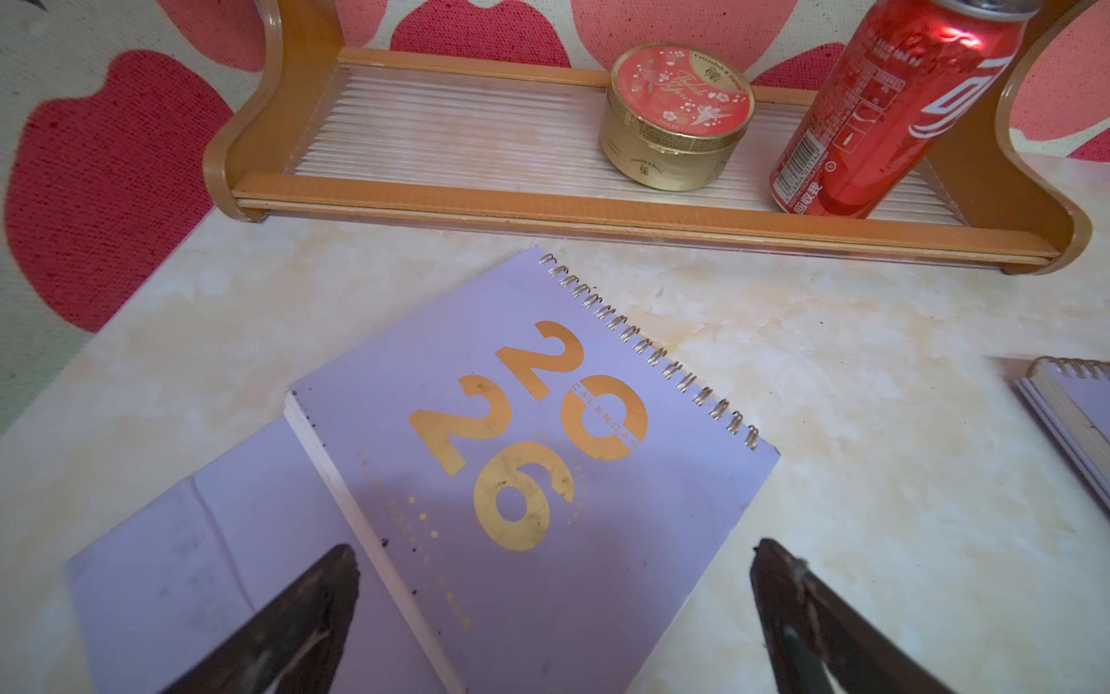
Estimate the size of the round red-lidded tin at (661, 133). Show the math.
Real size ≈ 10.7 cm
Edge pixels: (638, 181), (703, 51)
Size in the image = √((703 − 638)² + (181 − 51)²) = 145 px
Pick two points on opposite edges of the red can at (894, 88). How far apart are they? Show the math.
Real size ≈ 6.3 cm
Edge pixels: (848, 45), (942, 133)
Size in the image = √((942 − 848)² + (133 − 45)²) = 129 px
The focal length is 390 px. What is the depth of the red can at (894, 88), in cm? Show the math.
Depth = focal length × real size / size in the image = 390 × 6.3 / 129 = 19.0 cm
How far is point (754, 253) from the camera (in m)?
0.245
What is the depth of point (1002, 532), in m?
0.160
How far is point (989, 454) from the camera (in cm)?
17.9
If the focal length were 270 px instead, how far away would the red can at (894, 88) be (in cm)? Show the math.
Depth = focal length × real size / size in the image = 270 × 6.3 / 129 = 13.2 cm
